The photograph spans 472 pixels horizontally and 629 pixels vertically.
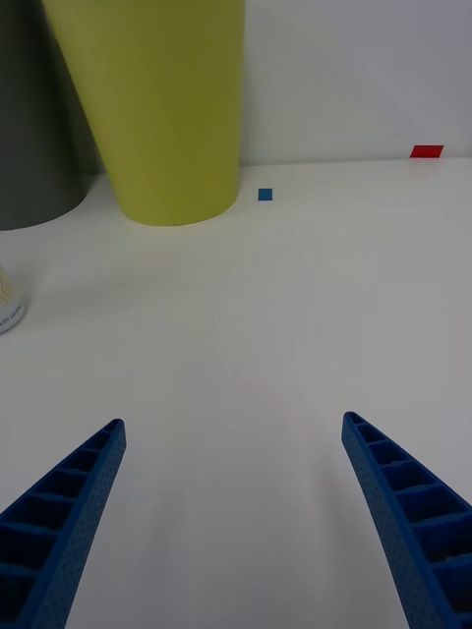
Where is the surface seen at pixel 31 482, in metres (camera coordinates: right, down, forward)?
(-0.123, 0.101, 0.235)

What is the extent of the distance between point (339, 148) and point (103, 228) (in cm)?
37.0

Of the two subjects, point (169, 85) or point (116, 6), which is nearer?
point (116, 6)

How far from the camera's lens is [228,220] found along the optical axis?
0.473 m

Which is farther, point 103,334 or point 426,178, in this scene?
point 426,178

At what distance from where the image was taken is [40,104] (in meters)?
0.422

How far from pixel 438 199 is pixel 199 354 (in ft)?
1.267

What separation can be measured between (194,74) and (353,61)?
0.874ft

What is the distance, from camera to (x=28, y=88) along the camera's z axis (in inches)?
15.85

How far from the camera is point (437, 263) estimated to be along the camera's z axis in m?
0.385

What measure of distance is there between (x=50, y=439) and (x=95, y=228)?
29.3cm

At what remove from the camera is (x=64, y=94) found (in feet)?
1.544

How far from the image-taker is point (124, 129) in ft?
1.273

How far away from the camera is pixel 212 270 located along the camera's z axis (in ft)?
1.293

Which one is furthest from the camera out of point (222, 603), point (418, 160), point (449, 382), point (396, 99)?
point (418, 160)

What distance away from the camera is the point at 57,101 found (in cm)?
44.8

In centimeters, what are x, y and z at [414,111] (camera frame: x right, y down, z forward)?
(26.1, -29.5, 54.6)
